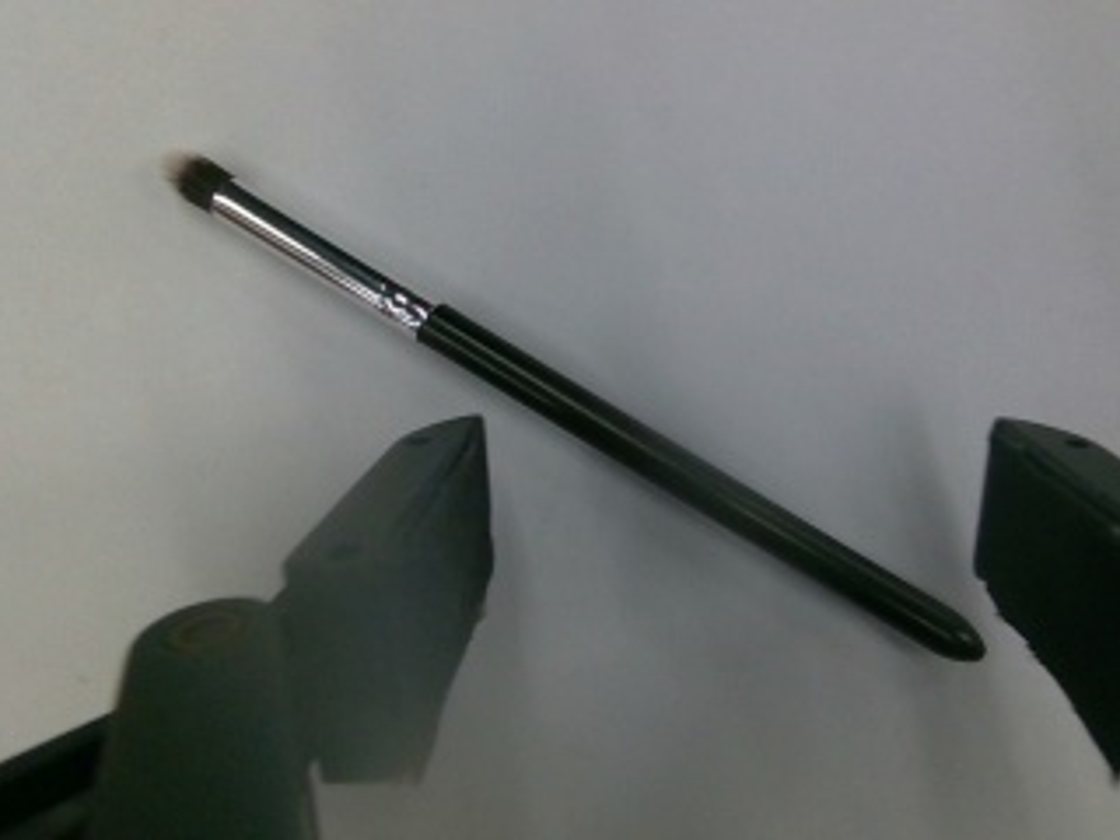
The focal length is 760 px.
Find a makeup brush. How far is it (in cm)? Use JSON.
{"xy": [428, 323], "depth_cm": 12.3}
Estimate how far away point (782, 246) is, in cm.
12.5
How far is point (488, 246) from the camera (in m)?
0.127
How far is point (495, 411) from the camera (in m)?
0.127
